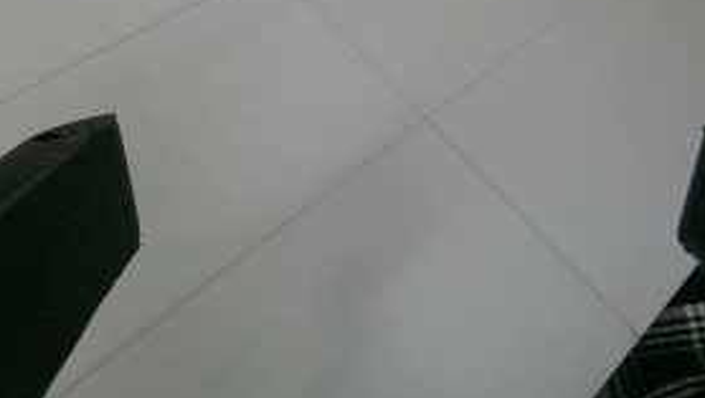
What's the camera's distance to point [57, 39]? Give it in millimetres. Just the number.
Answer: 201
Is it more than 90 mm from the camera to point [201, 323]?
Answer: yes
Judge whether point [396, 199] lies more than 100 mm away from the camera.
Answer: yes
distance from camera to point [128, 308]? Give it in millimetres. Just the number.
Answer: 169
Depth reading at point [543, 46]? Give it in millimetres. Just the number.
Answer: 232
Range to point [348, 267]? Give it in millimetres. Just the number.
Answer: 183
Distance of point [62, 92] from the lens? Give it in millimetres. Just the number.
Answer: 193
